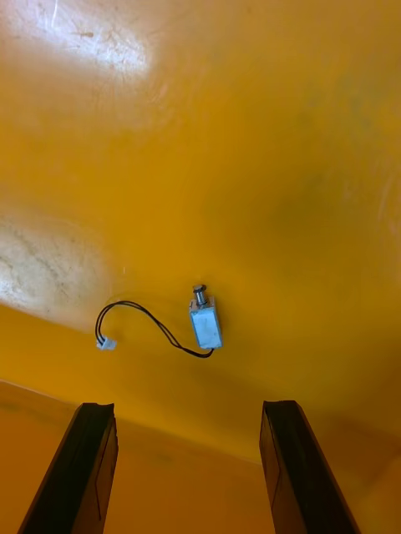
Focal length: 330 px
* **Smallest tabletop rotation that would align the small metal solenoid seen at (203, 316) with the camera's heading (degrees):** 16
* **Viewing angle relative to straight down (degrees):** 26
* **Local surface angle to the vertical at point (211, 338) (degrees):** 86
